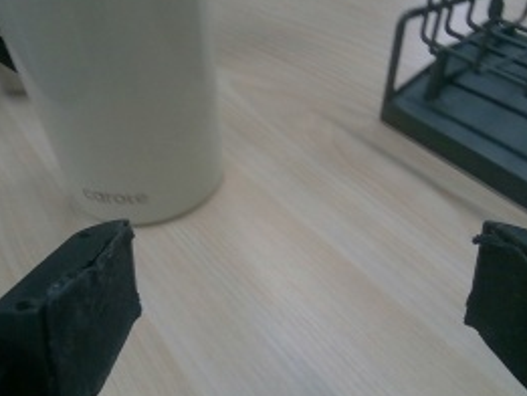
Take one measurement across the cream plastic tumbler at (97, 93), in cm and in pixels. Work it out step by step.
True size ≈ 7.1 cm
Endpoints: (30, 99), (213, 83)
Apparent size = √((213 − 30)² + (99 − 83)²) = 184 px
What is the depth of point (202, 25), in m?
0.168
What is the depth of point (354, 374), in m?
0.151
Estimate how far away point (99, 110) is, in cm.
16.1
